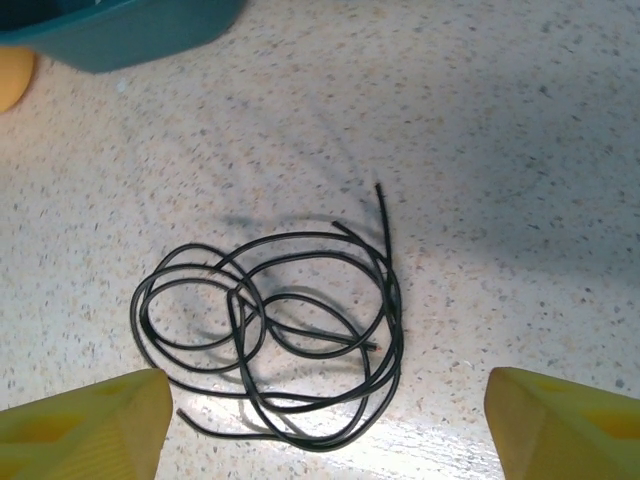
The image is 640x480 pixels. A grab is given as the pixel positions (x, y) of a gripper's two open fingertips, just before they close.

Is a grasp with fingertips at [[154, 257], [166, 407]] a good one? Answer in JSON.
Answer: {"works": false, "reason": "slips"}

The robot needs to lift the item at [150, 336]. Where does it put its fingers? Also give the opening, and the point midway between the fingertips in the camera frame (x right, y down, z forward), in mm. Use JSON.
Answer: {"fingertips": [[209, 251], [230, 408]], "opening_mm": 90, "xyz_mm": [-58, 49, 224]}

